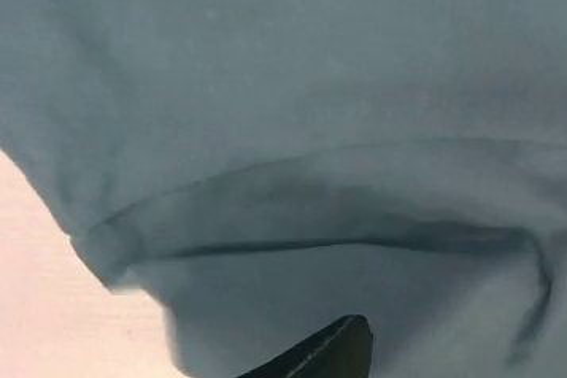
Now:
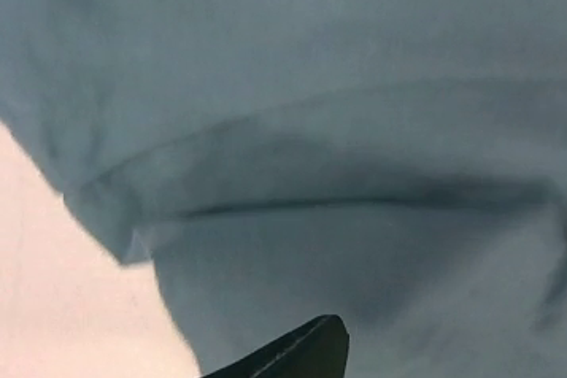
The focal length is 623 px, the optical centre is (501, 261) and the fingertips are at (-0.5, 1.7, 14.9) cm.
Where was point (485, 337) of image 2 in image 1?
[460, 371]
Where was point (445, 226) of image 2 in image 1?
[429, 268]
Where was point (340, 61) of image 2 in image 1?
[337, 118]
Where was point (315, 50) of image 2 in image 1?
[314, 108]
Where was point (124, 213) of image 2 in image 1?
[128, 252]
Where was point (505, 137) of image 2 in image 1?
[489, 189]
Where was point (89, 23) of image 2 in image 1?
[107, 82]
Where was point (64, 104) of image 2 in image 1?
[79, 153]
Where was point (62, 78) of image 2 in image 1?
[79, 130]
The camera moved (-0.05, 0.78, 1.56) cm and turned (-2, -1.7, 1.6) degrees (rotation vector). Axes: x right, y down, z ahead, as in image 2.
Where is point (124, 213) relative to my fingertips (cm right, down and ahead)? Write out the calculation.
In image 1: (128, 252)
Lens distortion: small
Without the rotation = (128, 252) rotated by (2, 1.7, -1.6) degrees = (152, 241)
Shift in x = 152 - 124 = 28 px
Pixels from centre = 152 - 501 = -349 px
Depth = (focal length × move right - pixels from centre × move ahead) / shift = (623 × (-0.05) - (-349) × 1.56) / 28 = (-31.15 - (-544.44)) / 28 = 513.29 / 28 = 18.3 cm
Right of the camera = (x - centre x) × depth / focal length = (124 - 501) × 18.3 / 623 = -11.1 cm
Down from the camera = (y - centre y) × depth / focal length = (213 - 261) × 18.3 / 623 = -1.4 cm
From the fingertips = (right, down, depth) - fingertips = (-11.1, -1.4, 18.3) - (-0.5, 1.7, 14.9) = (-10.6, -3.1, 3.4) cm
Is that point where the fingertips would close? no
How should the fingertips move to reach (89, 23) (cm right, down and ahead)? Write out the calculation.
In image 1: (107, 82)
Lens distortion: small
Without the rotation = (107, 82) rotated by (2, 1.7, -1.6) degrees = (123, 73)
Shift in y = 73 - 23 = 50 px
Pixels from centre = 73 - 261 = -188 px
Depth = (focal length × move down - pixels from centre × move ahead) / shift = (623 × 0.78 - (-188) × 1.56) / 50 = (485.94 - (-293.28)) / 50 = 779.22 / 50 = 15.6 cm
Right of the camera ≈ -10.5 cm
Down from the camera ≈ -6.1 cm
From the fingertips = (right, down, depth) - fingertips = (-10.5, -6.1, 15.6) - (-0.5, 1.7, 14.9) = (-10.0, -7.8, 0.7) cm
Is that point where the fingertips would close? no
